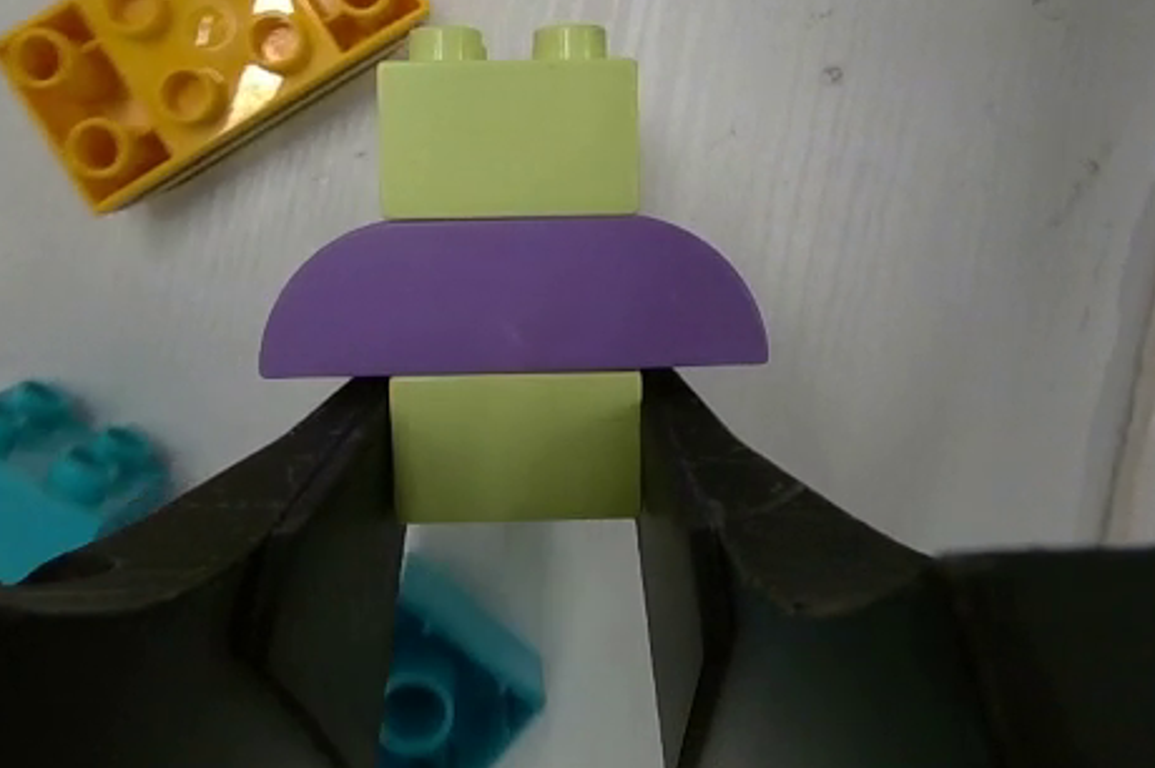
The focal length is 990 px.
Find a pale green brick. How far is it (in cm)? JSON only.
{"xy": [490, 448], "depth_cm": 12.2}
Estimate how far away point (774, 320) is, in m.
0.182
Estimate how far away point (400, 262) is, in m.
0.119
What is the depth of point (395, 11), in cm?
16.0
